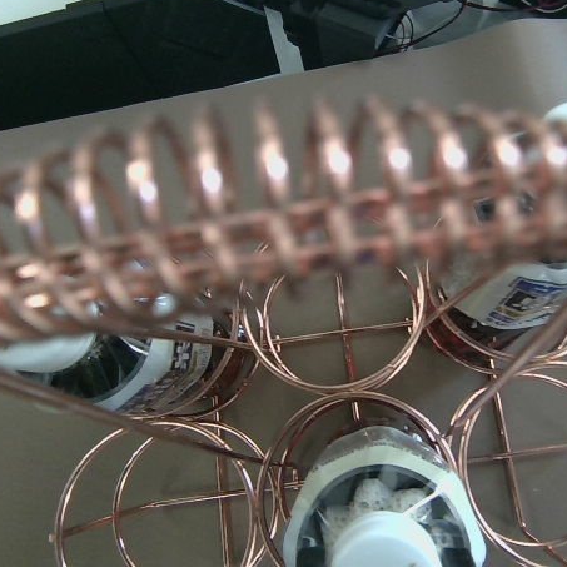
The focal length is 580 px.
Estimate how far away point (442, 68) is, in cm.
42.5
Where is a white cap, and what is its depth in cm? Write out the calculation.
Location: (386, 538)
Opposite edges: (338, 538), (431, 538)
Apparent size = 431 - 338 = 93 px
Actual size ≈ 2.7 cm
Depth = focal length * actual size / apparent size = 580 * 2.7 / 93 = 16.8 cm
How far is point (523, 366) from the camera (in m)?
0.353
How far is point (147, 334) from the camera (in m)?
0.202
